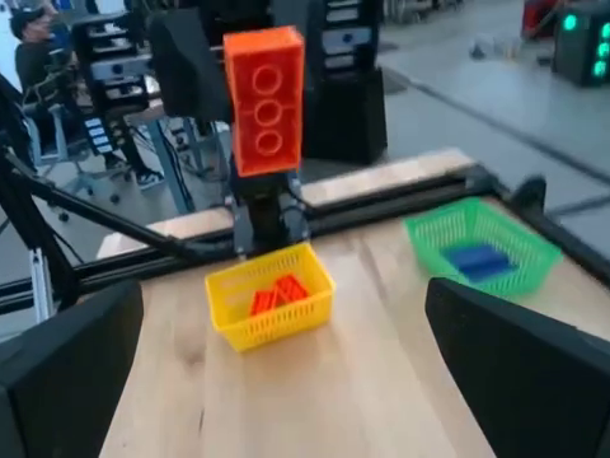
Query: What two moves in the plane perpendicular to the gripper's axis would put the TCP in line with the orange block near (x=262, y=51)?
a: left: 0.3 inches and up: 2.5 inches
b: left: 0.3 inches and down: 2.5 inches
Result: a
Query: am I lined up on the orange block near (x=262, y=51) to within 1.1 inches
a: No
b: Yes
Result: a
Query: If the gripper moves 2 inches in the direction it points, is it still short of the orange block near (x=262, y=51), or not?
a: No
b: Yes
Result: b
